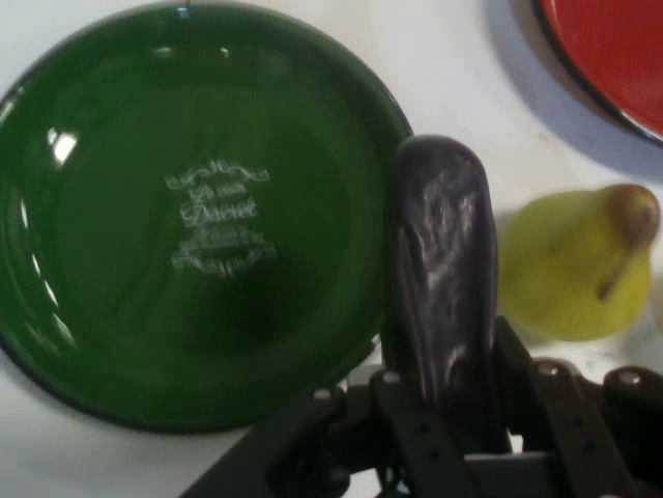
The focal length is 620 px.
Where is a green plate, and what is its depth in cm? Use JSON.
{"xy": [136, 312], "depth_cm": 31.3}
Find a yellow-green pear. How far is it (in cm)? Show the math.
Position in the image: (570, 265)
Endpoints: (577, 341), (580, 191)
Span in the image = √((580 − 577)² + (341 − 191)²) = 150 px
Real span ≈ 7.0 cm
Distance from the camera = focal length × real span ÷ span in the image = 620 × 7.0 ÷ 150 = 28.9 cm
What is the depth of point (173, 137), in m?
0.34
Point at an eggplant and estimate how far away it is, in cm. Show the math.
Position in the image: (440, 270)
Endpoints: (385, 297), (495, 291)
Span in the image = √((495 − 385)² + (297 − 291)²) = 110 px
Real span ≈ 3.0 cm
Distance from the camera = focal length × real span ÷ span in the image = 620 × 3.0 ÷ 110 = 16.9 cm
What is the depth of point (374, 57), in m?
0.36
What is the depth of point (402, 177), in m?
0.18
